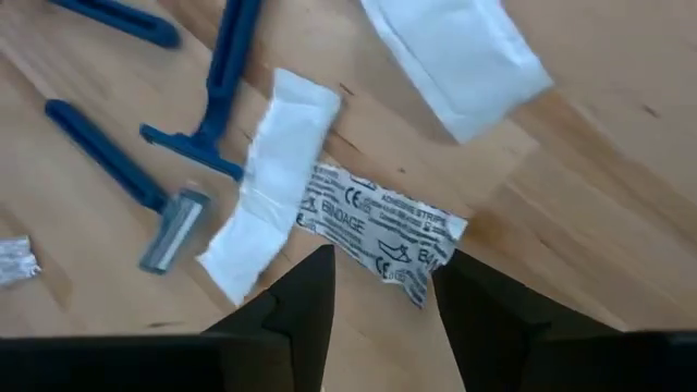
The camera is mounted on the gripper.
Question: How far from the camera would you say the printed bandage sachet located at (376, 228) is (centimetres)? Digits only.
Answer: 11.4

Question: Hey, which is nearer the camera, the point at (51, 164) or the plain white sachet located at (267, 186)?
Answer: plain white sachet located at (267, 186)

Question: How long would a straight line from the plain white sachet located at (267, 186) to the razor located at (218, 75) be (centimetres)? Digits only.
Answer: 4.5

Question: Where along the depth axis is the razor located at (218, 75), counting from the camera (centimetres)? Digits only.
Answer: 13.0

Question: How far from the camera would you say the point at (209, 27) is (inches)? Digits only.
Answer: 5.4

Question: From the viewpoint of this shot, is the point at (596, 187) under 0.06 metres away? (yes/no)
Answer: no

